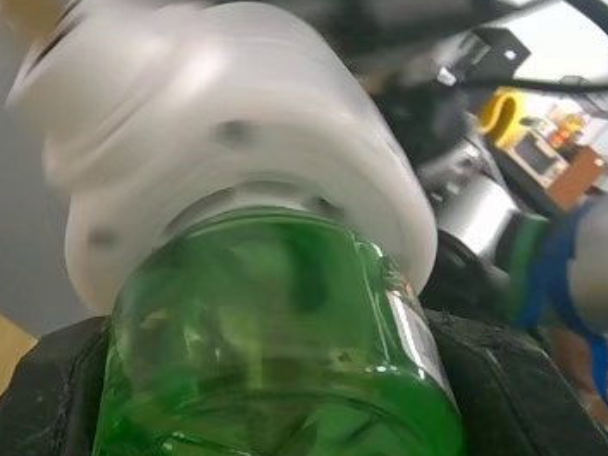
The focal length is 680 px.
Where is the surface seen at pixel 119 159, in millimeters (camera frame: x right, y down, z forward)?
(-26, -10, 95)

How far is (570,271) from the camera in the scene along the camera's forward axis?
306mm

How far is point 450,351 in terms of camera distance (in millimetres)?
83

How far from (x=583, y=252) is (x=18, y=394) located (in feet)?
0.908

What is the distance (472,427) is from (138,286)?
4.2 centimetres

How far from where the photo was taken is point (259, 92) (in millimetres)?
93

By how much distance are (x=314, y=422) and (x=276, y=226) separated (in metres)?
0.024

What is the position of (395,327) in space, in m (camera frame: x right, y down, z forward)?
(0.010, 0.011, 0.076)

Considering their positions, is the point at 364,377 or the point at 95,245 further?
the point at 95,245

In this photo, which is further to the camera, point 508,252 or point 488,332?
point 508,252

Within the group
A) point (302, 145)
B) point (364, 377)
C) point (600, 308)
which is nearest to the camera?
point (364, 377)

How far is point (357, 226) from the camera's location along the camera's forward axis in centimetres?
10.3

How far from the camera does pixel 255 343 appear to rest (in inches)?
2.79

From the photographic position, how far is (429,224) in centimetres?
11.1

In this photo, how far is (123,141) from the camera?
95mm

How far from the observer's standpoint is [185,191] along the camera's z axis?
0.310 ft

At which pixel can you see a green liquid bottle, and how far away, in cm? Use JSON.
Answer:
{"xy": [279, 393], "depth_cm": 6.8}
